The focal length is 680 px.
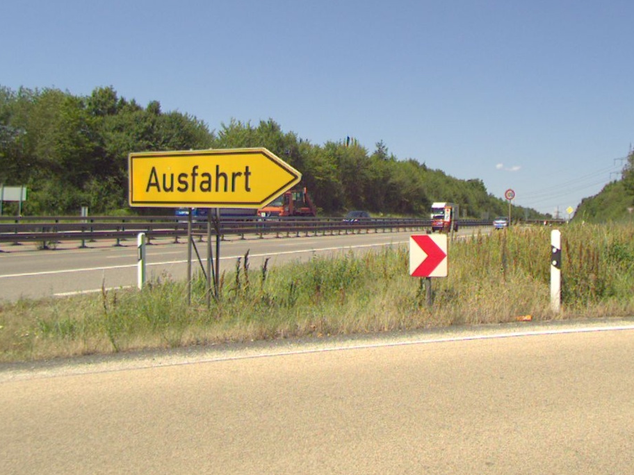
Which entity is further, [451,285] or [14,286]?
[14,286]

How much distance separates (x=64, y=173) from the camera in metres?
67.5

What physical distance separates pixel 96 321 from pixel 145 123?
2574 inches

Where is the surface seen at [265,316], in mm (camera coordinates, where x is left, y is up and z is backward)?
(526, -777, -7080)

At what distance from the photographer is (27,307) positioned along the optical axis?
31.7 ft

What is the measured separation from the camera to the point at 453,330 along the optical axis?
702 centimetres

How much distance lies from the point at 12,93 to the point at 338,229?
37.2m

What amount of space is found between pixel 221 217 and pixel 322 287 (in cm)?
2549

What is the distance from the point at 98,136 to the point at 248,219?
122ft

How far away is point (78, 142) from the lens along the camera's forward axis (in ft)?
224

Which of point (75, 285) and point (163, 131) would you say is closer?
point (75, 285)

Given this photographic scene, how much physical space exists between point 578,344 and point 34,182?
6584cm

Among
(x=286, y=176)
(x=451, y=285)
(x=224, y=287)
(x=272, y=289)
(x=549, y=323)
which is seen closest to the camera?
(x=549, y=323)

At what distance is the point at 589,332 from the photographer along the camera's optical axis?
280 inches

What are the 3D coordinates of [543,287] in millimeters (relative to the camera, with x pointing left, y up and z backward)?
(-3008, -641, -9161)

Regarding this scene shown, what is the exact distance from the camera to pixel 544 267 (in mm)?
10091

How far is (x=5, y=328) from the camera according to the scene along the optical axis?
28.0 feet

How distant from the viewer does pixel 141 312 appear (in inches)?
359

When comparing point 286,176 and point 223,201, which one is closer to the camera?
point 286,176

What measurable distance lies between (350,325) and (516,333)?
169 centimetres

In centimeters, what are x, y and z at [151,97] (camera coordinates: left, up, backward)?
(1867, 1516, -7617)

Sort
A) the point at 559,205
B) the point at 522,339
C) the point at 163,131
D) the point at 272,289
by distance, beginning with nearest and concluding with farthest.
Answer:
the point at 522,339
the point at 272,289
the point at 559,205
the point at 163,131

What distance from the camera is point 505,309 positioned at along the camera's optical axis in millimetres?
8059
